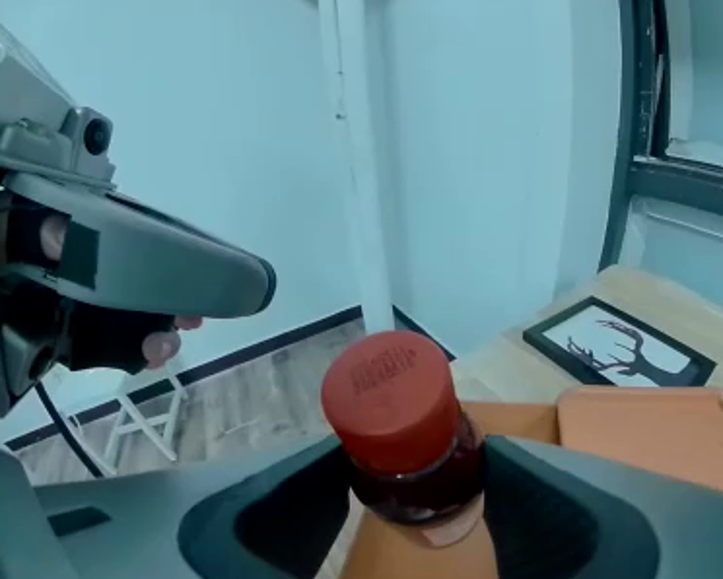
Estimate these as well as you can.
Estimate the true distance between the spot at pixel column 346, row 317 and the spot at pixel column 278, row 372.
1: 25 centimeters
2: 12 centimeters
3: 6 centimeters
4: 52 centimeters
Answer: 4
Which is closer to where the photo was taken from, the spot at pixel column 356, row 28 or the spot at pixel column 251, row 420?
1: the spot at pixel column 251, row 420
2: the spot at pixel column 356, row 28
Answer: 2
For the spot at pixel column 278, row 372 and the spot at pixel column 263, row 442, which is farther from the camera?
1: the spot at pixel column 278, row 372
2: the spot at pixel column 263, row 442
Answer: 1
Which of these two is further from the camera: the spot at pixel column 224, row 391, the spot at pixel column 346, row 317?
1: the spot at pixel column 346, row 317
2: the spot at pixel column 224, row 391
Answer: 1
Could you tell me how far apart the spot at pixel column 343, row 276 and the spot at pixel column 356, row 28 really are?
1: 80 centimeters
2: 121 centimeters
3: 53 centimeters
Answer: 2
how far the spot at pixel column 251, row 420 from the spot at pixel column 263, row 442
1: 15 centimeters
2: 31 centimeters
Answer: 1
